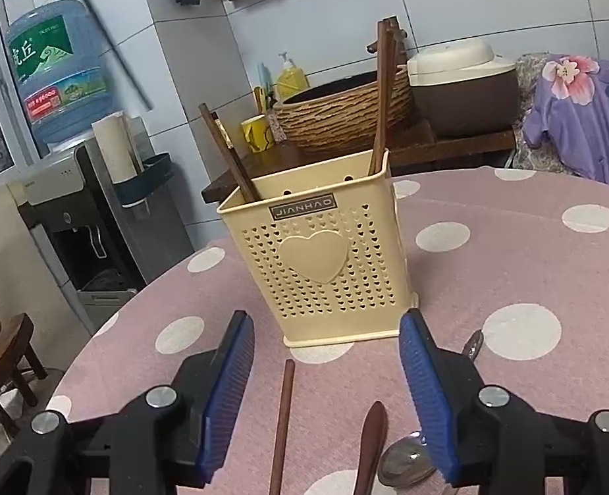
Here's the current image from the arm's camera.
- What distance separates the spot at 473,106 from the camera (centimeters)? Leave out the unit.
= 71.4
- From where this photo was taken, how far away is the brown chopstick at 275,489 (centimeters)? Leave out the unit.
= 25.2
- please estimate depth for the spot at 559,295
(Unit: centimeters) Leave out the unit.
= 31.4
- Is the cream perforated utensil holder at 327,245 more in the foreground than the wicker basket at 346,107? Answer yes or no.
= Yes.
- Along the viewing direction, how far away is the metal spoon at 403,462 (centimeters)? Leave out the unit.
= 23.4
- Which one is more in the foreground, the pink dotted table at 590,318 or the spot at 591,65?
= pink dotted table at 590,318
